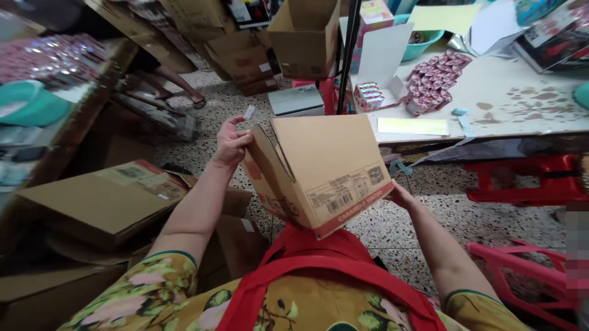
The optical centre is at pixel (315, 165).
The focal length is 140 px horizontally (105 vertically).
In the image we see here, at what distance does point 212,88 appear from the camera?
1.584 meters

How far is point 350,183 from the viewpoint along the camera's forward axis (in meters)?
0.344

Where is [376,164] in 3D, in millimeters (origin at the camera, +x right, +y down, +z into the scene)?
(176, -4, 419)

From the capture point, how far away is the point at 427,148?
77.2cm

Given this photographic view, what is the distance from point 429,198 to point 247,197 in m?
1.472

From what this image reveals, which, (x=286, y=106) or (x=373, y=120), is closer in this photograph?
(x=373, y=120)

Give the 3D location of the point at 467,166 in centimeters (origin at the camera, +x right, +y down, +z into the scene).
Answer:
(115.8, 1.1, 110.0)

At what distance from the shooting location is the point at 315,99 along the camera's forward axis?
2.913ft

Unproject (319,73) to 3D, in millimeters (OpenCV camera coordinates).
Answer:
(21, -770, 918)

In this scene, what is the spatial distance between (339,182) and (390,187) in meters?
0.219

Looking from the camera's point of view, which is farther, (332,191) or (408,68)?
(408,68)

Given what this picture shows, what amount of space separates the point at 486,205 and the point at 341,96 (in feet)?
5.026

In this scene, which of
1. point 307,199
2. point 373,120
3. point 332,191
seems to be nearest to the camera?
point 307,199

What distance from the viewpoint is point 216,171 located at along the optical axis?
1.017 feet

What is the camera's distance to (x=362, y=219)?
1130mm

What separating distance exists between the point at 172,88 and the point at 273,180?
215.0 centimetres

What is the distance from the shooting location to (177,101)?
5.209 ft

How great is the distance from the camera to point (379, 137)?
640mm

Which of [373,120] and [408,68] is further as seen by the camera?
[408,68]

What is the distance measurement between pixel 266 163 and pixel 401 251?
132.8cm

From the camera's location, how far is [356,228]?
1118 mm

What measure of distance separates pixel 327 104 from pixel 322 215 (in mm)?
1274

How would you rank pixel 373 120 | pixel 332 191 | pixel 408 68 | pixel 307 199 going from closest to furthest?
pixel 307 199
pixel 332 191
pixel 373 120
pixel 408 68
